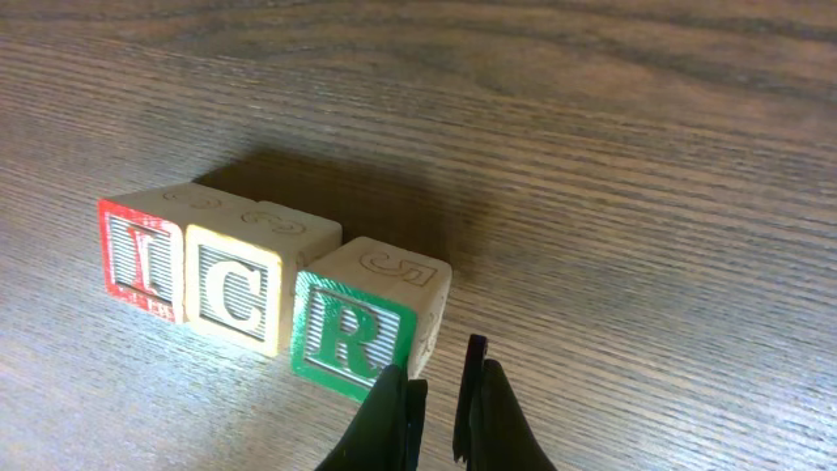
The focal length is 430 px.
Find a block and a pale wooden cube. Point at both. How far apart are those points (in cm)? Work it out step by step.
Block: pixel (373, 288), depth ~ 9.7 cm
Pale wooden cube: pixel (147, 216), depth ~ 11.0 cm
Offset across the image ~ 6.3 cm
Depth offset = 11.0 - 9.7 = 1.3 cm
Straight-line distance = sqrt(offset across the image**2 + depth offset**2) = sqrt(6.3**2 + 1.3**2) = 6.4 cm
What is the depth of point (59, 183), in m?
0.16
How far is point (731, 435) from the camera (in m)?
0.10
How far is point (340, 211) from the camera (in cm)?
12.5
